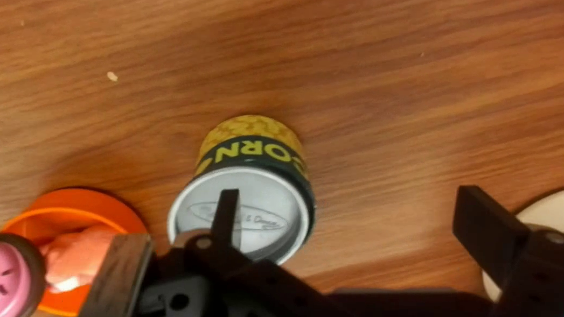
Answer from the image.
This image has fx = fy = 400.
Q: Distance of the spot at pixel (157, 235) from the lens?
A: 26 cm
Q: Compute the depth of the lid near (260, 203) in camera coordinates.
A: 19 cm
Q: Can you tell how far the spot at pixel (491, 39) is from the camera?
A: 21 cm
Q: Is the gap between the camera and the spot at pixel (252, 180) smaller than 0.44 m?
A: yes
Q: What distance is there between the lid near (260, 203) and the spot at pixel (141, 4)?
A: 11 cm
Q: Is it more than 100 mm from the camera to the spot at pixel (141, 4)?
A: yes
